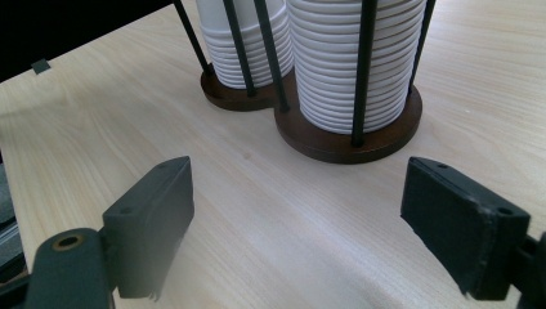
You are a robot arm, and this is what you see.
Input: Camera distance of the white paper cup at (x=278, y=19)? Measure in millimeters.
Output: about 218mm
